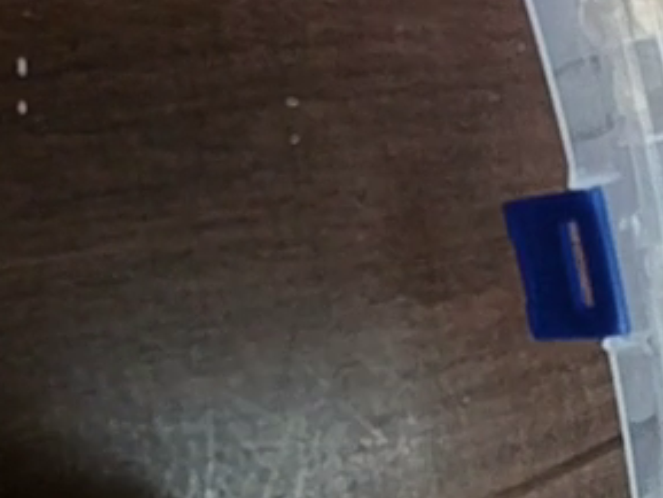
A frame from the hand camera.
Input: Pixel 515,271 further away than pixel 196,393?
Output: Yes
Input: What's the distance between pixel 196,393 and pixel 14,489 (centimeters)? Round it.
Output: 3 cm
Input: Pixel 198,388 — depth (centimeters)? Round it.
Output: 11 cm
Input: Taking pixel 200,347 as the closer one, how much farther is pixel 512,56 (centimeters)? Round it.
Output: 4 cm
